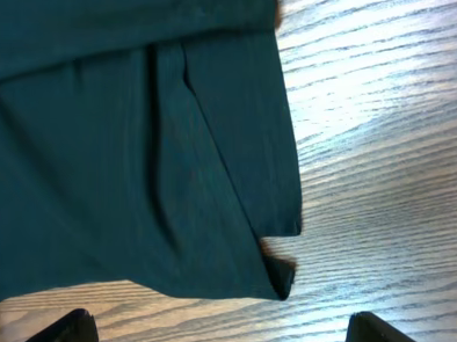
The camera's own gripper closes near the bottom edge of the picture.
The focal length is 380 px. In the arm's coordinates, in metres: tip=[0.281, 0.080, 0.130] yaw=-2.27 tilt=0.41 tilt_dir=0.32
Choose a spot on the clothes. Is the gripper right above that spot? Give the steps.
Clothes: at (62, 137)
Where the gripper would land: (303, 204)
Error right in the picture ≈ -0.174 m
Error up in the picture ≈ 0.035 m
Picture right, in the arm's axes = (cos(yaw), sin(yaw)) = (cos(-2.27), sin(-2.27)) = (-0.644, -0.765)
Picture up, in the arm's axes = (-sin(yaw), cos(yaw)) = (0.765, -0.644)
Move = error right × picture right + error up × picture up = -0.174 × (-0.644, -0.765) + 0.035 × (0.765, -0.644) = (0.139, 0.111) m
Target = tip + move = (0.281, 0.080) + (0.139, 0.111) = (0.420, 0.191) m
Length of the move = √(0.139² + 0.111²) = 0.178 m
Lined up (within 0.02 m)? 0.178 ≥ 0.02, so no
